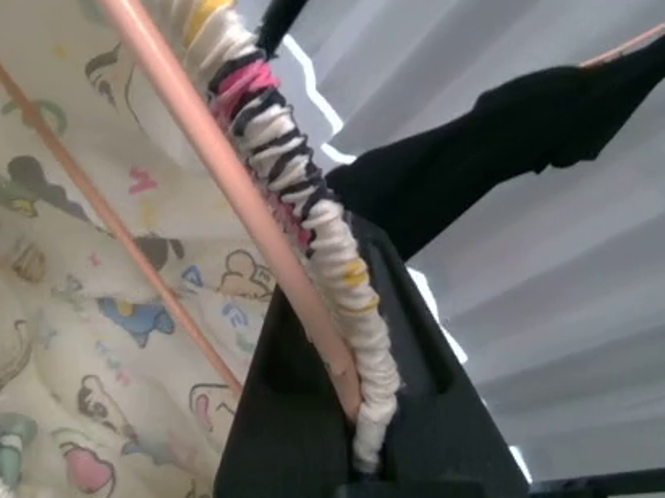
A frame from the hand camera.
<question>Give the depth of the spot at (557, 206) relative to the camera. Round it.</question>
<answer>1.3 meters.</answer>
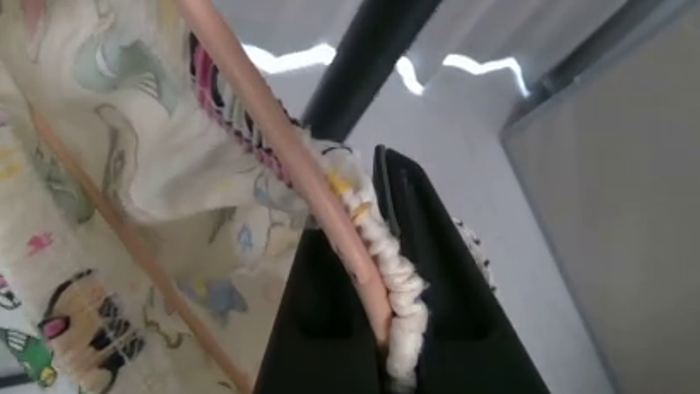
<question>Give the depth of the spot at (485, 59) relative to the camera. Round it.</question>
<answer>1.6 meters.</answer>
